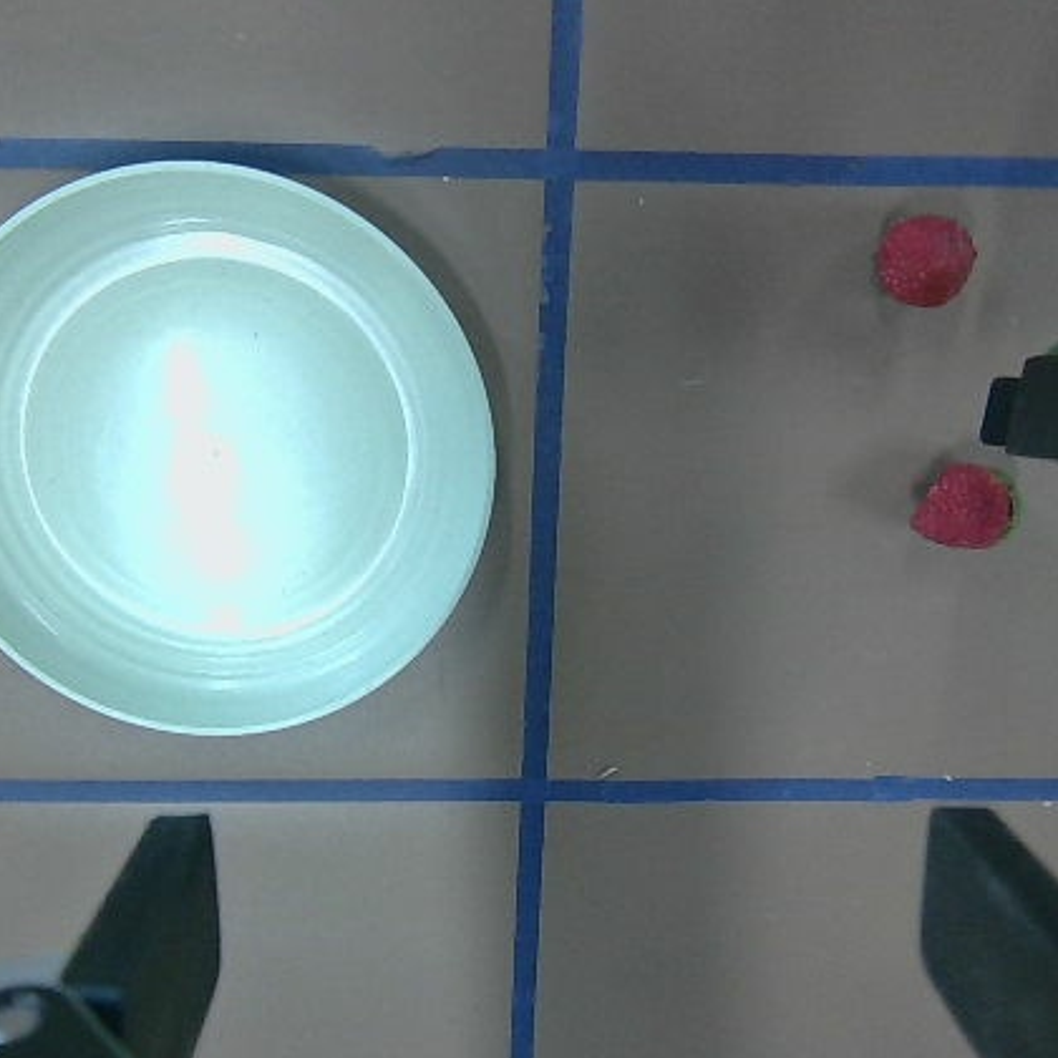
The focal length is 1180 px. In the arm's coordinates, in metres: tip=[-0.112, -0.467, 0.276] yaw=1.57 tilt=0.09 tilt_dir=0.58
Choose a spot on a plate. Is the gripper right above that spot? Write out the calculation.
Plate: pixel (202, 467)
Where the gripper would land: (496, 456)
Offset right in the picture ≈ -0.103 m
Offset up in the picture ≈ -0.004 m
Picture right, in the arm's axes = (cos(yaw), sin(yaw)) = (cos(1.57), sin(1.57)) = (0.001, 1.000)
Picture up, in the arm's axes = (-sin(yaw), cos(yaw)) = (-1.000, 0.001)
Move = offset right × picture right + offset up × picture up = -0.103 × (0.001, 1.000) + (-0.004) × (-1.000, 0.001) = (0.004, -0.103) m
New position = tip + move = (-0.112, -0.467) + (0.004, -0.103) = (-0.108, -0.570) m
Length of the move = √(0.004² + (-0.103)²) = 0.103 m
Lined up (within 0.02 m)? 0.103 ≥ 0.02, so no
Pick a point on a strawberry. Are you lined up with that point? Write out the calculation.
Strawberry: pixel (925, 253)
Where the gripper would land: (496, 456)
Offset right in the picture ≈ 0.140 m
Offset up in the picture ≈ 0.065 m
Picture right, in the arm's axes = (cos(yaw), sin(yaw)) = (cos(1.57), sin(1.57)) = (0.001, 1.000)
Picture up, in the arm's axes = (-sin(yaw), cos(yaw)) = (-1.000, 0.001)
Move = offset right × picture right + offset up × picture up = 0.140 × (0.001, 1.000) + 0.065 × (-1.000, 0.001) = (-0.065, 0.140) m
New position = tip + move = (-0.112, -0.467) + (-0.065, 0.140) = (-0.177, -0.327) m
Length of the move = √((-0.065)² + 0.140²) = 0.154 m
Lined up (within 0.02 m)? 0.154 ≥ 0.02, so no
